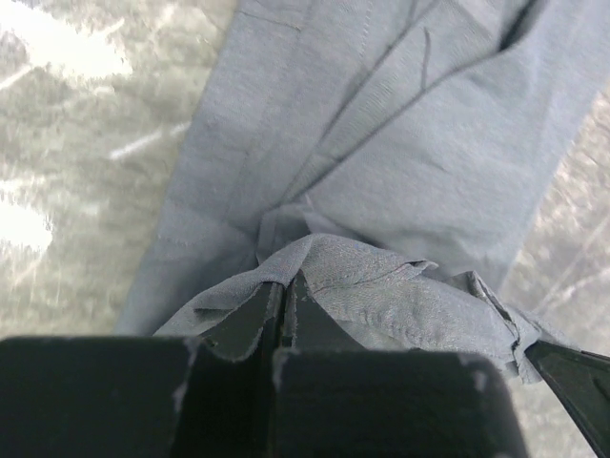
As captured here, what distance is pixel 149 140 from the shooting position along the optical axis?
6.81 inches

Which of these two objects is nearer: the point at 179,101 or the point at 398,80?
the point at 179,101

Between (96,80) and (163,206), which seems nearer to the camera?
(96,80)

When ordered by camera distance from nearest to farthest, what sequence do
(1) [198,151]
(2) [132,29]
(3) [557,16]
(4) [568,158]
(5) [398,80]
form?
(2) [132,29] → (1) [198,151] → (5) [398,80] → (3) [557,16] → (4) [568,158]

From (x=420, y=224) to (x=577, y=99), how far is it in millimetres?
174

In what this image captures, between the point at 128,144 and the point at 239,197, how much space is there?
0.058m

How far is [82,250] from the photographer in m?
0.175

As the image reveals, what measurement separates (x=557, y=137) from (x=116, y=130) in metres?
0.314

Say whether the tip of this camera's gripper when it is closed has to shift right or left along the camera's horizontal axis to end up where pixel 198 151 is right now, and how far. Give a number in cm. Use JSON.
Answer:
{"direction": "left", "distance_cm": 4.6}

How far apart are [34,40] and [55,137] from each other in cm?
3.7

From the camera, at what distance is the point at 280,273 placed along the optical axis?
13.7 cm

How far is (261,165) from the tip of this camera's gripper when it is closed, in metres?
0.072

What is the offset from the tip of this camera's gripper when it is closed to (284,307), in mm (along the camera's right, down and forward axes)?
(0, 4, -42)

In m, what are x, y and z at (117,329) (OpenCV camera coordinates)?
(-0.097, 0.051, 0.192)

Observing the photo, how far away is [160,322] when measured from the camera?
198 millimetres

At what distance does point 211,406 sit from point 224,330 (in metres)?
0.041

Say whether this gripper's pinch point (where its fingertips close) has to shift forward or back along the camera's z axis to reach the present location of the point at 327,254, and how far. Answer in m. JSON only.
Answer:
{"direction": "forward", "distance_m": 0.035}

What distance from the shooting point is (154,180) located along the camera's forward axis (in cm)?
17.9

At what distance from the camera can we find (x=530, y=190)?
0.299 metres

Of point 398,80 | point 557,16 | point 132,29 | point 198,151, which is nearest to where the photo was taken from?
point 132,29

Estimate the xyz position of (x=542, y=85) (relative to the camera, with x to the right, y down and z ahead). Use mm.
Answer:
(172, -105, 265)

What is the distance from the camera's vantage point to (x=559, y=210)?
0.330 meters

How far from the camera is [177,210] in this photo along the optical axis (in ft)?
0.614

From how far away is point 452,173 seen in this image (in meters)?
0.251

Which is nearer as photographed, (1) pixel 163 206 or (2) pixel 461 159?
(1) pixel 163 206

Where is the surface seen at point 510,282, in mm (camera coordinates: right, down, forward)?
(184, 46, 330)

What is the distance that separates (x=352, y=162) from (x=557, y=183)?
0.702 feet
